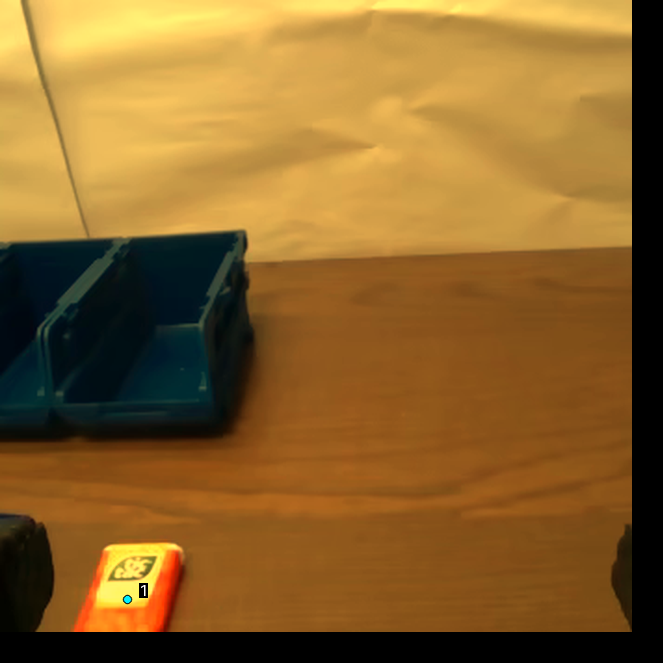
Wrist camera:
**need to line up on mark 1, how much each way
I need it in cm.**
9.5 left; 15.2 down

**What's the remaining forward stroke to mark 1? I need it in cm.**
10.5

